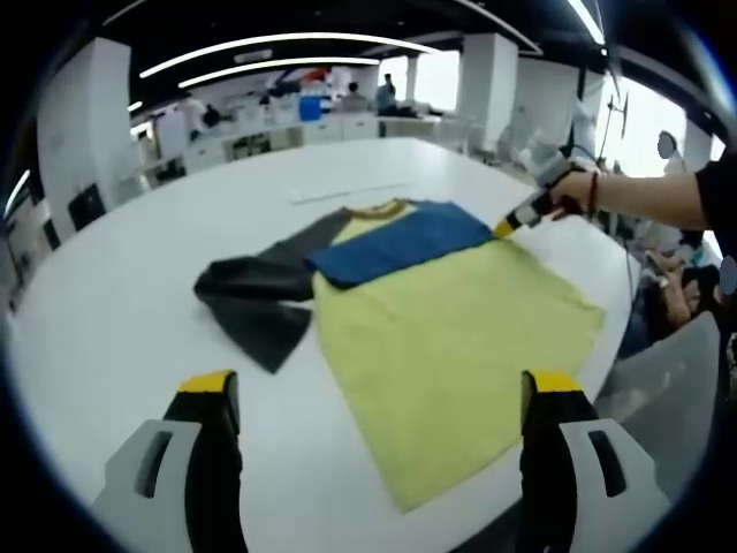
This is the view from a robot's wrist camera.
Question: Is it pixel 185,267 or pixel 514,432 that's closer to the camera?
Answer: pixel 514,432

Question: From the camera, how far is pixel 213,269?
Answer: about 24.4 centimetres

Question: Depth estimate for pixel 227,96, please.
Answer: about 406.1 centimetres

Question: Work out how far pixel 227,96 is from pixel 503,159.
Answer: about 630.3 centimetres

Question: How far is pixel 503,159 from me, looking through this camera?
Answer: about 291.4 centimetres

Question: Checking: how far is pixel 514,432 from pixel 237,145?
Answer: about 499.9 centimetres

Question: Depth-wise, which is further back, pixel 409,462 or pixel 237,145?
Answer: pixel 237,145

